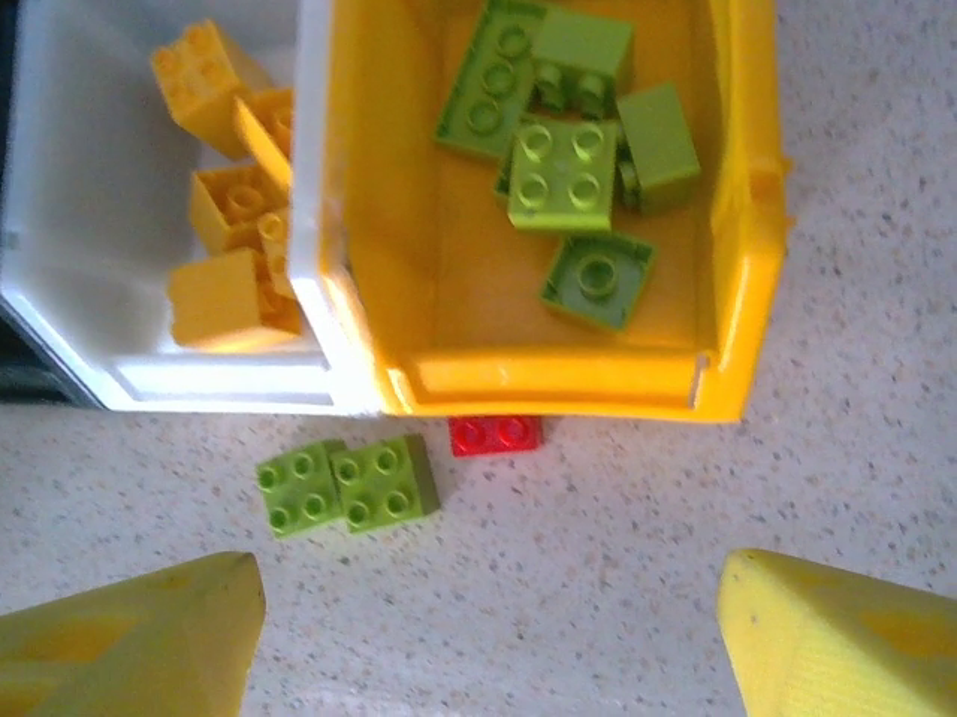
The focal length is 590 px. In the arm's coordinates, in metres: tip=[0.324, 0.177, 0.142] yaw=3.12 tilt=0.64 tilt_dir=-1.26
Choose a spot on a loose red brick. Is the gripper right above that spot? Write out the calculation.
Loose red brick: at (497, 433)
Spot straight below the gripper: (572, 502)
Gap right in the picture ≈ -0.023 m
Gap up in the picture ≈ 0.026 m
Picture right, in the arm's axes = (cos(yaw), sin(yaw)) = (cos(3.12), sin(3.12)) = (-1.000, 0.022)
Picture up, in the arm's axes = (-sin(yaw), cos(yaw)) = (-0.022, -1.000)
Move = gap right × picture right + gap up × picture up = -0.023 × (-1.000, 0.022) + 0.026 × (-0.022, -1.000) = (0.022, -0.027) m
Goal = tip + move = (0.324, 0.177) + (0.022, -0.027) = (0.346, 0.150) m
Distance to move = √(0.022² + (-0.027)²) = 0.035 m
Lined up (within 0.02 m)? 0.035 ≥ 0.02, so no
